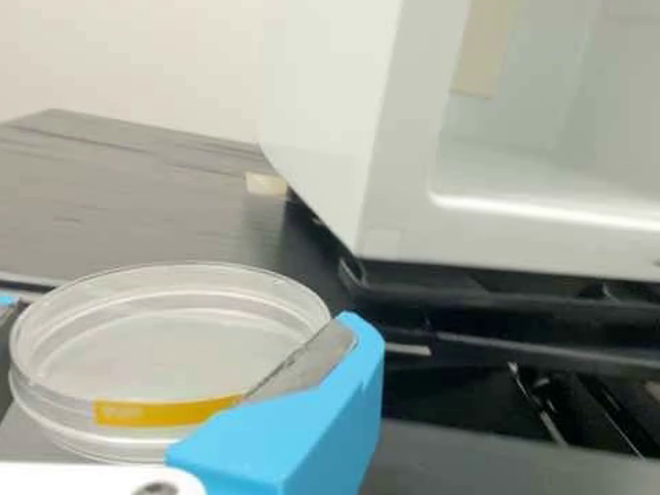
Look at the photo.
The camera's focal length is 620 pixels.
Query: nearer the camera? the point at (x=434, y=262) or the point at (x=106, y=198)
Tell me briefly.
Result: Should be the point at (x=434, y=262).
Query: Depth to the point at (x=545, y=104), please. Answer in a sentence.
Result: That's 587 mm.
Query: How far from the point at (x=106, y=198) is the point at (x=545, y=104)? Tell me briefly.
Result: approx 398 mm
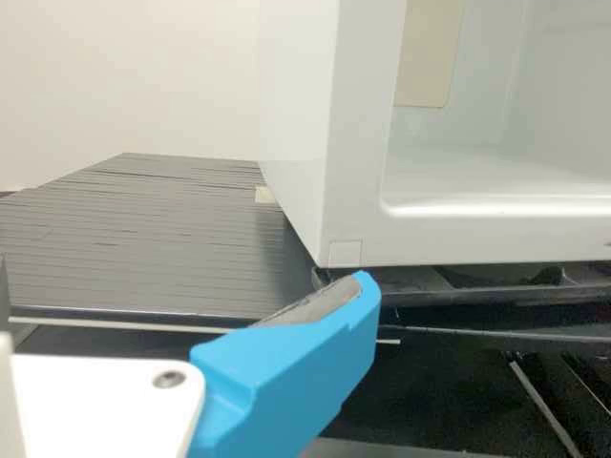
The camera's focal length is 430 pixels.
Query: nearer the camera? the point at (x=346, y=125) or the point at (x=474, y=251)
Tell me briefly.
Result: Should be the point at (x=346, y=125).
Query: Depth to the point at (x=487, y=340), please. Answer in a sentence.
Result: That's 262 mm.
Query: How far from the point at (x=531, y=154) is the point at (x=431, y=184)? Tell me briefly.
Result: approx 190 mm
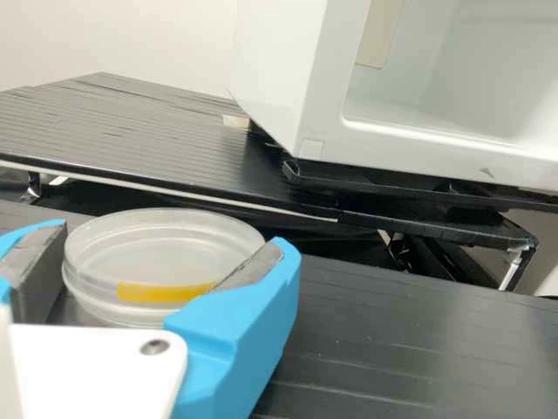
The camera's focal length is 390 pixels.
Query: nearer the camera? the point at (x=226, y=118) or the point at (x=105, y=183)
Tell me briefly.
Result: Should be the point at (x=105, y=183).
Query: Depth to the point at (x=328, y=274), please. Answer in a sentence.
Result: That's 239 mm.
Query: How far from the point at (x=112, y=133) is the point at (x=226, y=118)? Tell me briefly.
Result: approx 220 mm
